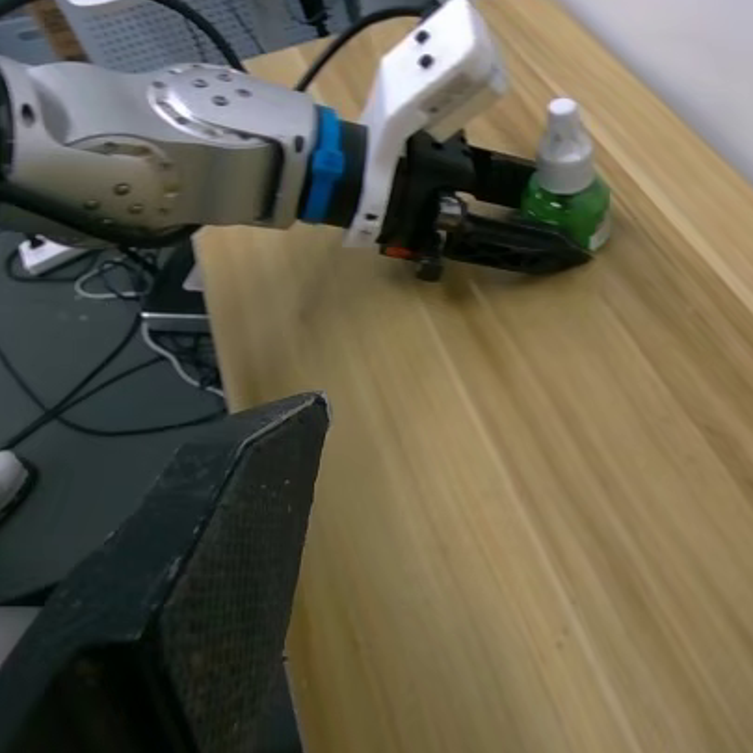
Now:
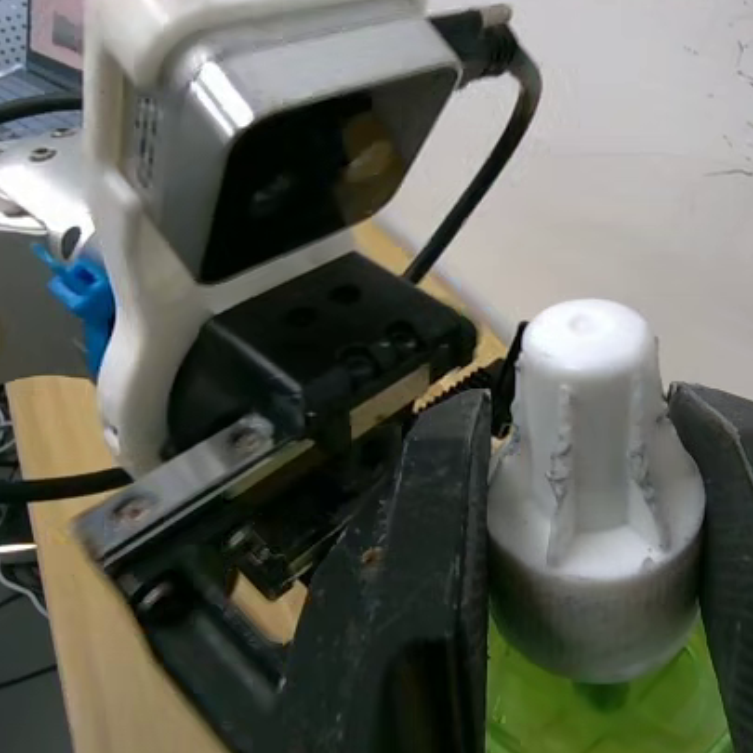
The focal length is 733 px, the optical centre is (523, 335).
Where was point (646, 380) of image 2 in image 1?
moved
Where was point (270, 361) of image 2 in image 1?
moved
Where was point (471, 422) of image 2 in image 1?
on the gripper
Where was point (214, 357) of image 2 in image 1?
moved
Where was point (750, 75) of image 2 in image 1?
out of view
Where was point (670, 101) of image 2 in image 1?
out of view
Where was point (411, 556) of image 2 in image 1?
on the gripper
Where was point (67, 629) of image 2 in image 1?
[226, 331]
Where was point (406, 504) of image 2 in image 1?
on the gripper
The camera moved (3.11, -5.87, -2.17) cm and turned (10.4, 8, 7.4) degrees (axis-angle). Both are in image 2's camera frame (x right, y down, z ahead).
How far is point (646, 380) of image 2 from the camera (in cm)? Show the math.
In image 1: it moved, so can't triangulate
Depth ≈ 7.5 cm
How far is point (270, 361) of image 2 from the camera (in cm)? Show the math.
In image 1: it moved, so can't triangulate
Depth ≈ 12.3 cm
